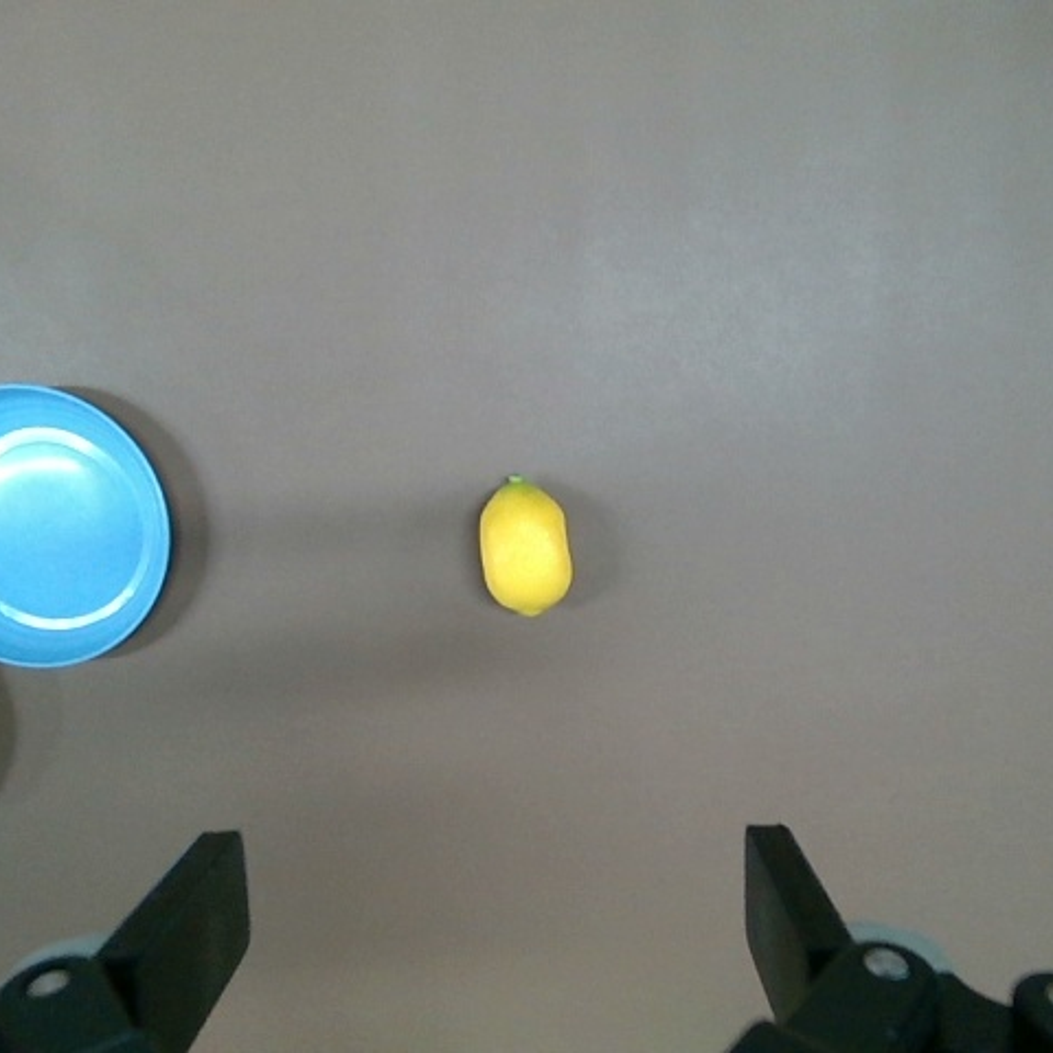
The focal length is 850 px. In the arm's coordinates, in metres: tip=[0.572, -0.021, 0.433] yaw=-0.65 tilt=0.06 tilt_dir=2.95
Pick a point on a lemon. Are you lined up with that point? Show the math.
Lemon: pixel (527, 558)
Spot straight below the gripper: (562, 536)
Error right in the image ≈ -0.022 m
Error up in the image ≈ -0.013 m
Image right, in the arm's axes = (cos(yaw), sin(yaw)) = (cos(-0.65), sin(-0.65)) = (0.796, -0.605)
Image up, in the arm's axes = (-sin(yaw), cos(yaw)) = (0.605, 0.796)
Move = error right × image right + error up × image up = -0.022 × (0.796, -0.605) + (-0.013) × (0.605, 0.796) = (-0.025, 0.003) m
New position = tip + move = (0.572, -0.021) + (-0.025, 0.003) = (0.547, -0.018) m
Distance to move = √((-0.025)² + 0.003²) = 0.025 m
Lined up (within 0.02 m)? 0.025 ≥ 0.02, so no
